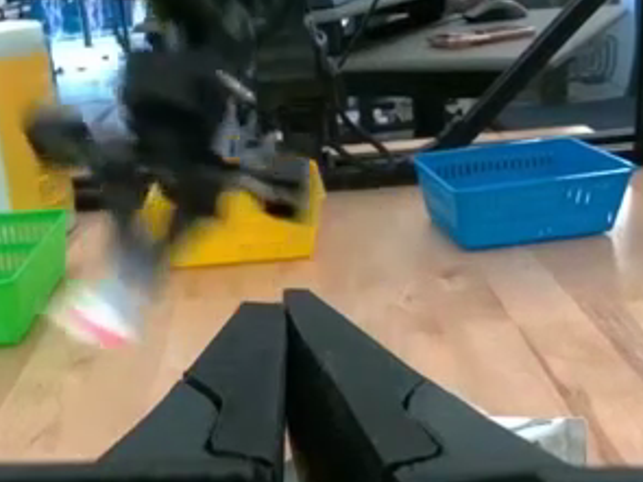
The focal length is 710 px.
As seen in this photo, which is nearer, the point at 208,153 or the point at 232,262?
the point at 208,153

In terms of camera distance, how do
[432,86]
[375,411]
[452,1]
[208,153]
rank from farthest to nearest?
1. [452,1]
2. [432,86]
3. [208,153]
4. [375,411]

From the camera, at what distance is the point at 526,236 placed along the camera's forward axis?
59.8 cm

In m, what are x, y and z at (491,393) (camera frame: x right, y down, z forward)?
(0.092, 0.084, 0.420)

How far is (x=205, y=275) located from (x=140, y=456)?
529mm

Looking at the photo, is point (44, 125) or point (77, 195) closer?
point (44, 125)

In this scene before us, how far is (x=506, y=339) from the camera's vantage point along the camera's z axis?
1.549 ft

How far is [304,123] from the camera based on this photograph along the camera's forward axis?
0.693 metres

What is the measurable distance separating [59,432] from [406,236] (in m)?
0.343

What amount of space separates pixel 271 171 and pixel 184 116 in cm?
6.0

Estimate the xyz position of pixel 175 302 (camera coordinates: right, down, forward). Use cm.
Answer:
(-11.5, 4.7, 54.4)

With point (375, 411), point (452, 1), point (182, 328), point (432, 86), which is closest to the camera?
point (375, 411)

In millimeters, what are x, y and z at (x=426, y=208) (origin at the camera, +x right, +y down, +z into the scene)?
(96, -32, 692)

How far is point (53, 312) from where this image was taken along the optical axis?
540 mm

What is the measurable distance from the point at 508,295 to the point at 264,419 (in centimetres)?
47.5

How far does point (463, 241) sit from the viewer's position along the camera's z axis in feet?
1.945

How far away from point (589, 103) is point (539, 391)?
0.642m

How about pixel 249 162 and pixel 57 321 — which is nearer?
pixel 249 162

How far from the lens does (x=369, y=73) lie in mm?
1003

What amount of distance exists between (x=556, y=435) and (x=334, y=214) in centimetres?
37.9

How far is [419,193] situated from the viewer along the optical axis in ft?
2.400

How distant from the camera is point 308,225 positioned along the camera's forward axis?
23.48 inches

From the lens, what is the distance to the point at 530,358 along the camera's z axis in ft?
1.478
